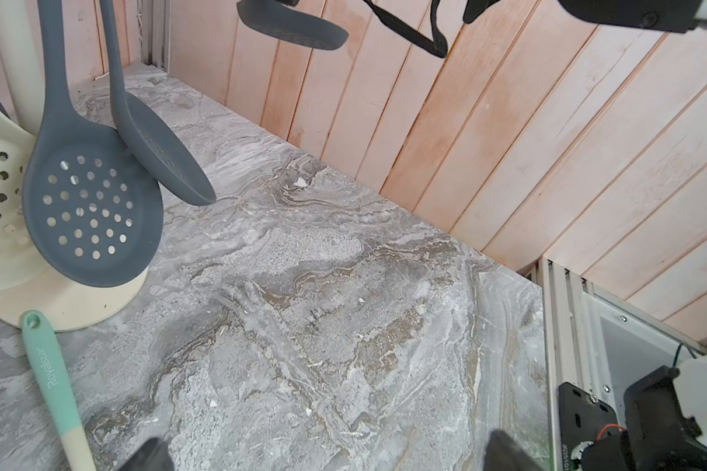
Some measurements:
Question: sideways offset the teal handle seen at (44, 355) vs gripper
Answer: Left 222 millimetres.

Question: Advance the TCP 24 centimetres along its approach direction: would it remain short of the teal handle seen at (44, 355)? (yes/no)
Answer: No.

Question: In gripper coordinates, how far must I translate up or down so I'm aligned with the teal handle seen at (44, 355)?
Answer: Down 134 millimetres.

